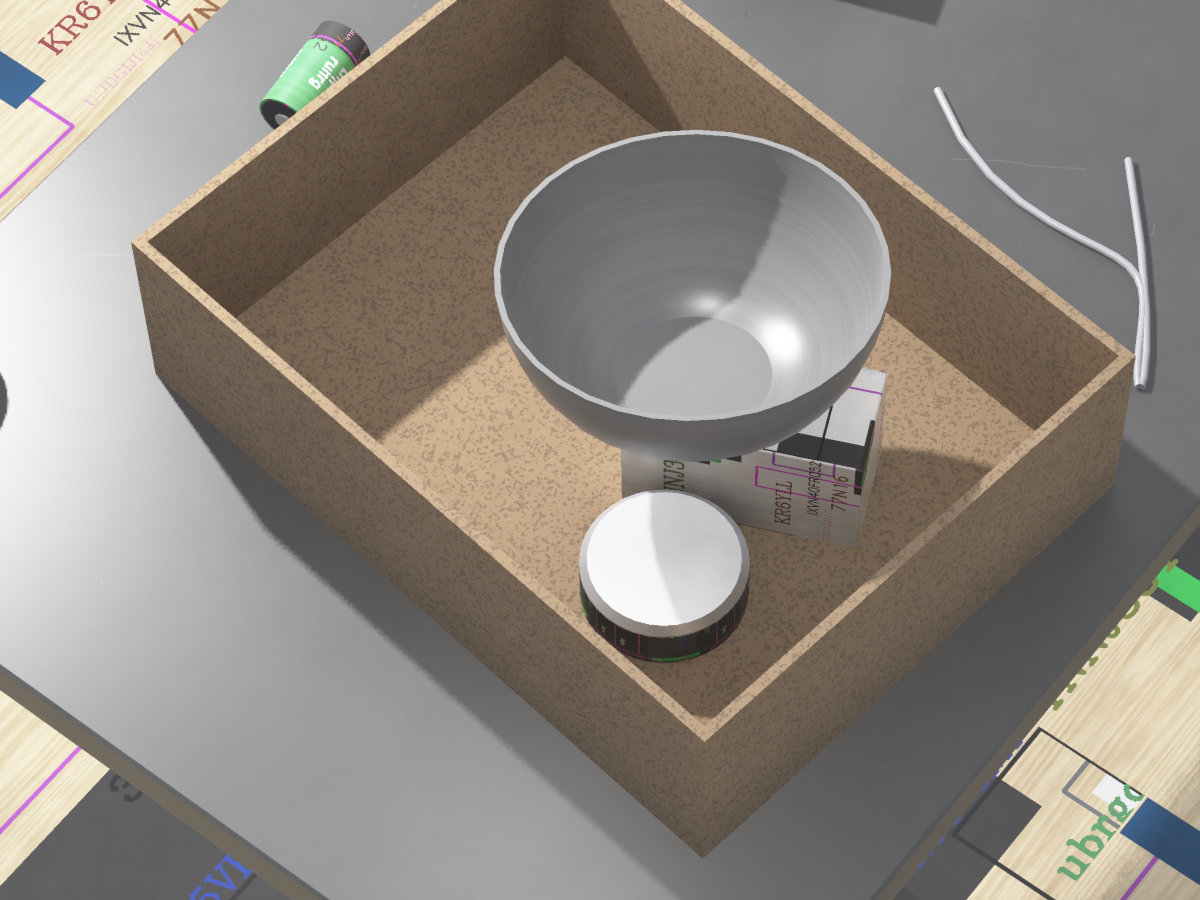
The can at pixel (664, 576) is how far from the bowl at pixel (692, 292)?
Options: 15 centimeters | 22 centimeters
15 centimeters

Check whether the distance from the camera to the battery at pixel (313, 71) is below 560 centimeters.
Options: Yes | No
Yes

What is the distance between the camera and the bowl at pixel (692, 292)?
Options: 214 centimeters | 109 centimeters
214 centimeters

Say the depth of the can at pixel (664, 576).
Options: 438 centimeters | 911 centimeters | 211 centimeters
211 centimeters

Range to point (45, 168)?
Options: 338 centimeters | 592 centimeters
338 centimeters

